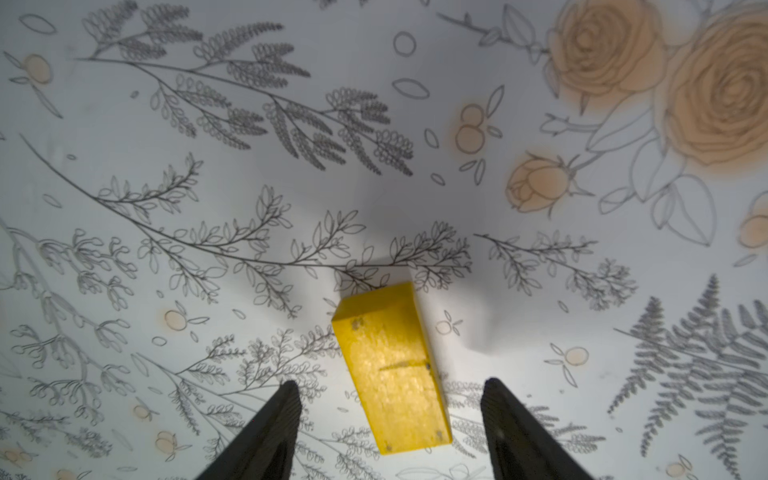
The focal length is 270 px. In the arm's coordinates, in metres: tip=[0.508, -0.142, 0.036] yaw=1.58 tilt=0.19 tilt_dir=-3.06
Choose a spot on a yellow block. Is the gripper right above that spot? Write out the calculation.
Yellow block: pixel (386, 353)
Where the gripper would land: (388, 389)
Gap right in the image ≈ 0.000 m
Gap up in the image ≈ 0.015 m
Image right, in the arm's axes = (cos(yaw), sin(yaw)) = (cos(1.58), sin(1.58)) = (-0.009, 1.000)
Image up, in the arm's axes = (-sin(yaw), cos(yaw)) = (-1.000, -0.009)
Move = gap right * image right + gap up * image up = 0.000 * (-0.009, 1.000) + 0.015 * (-1.000, -0.009) = (-0.015, 0.000) m
Goal = tip + move = (0.508, -0.142) + (-0.015, 0.000) = (0.493, -0.142) m
Length of the move = sqrt((-0.015)^2 + 0.000^2) = 0.015 m
Lined up (within 0.02 m)? 0.015 < 0.02, so yes
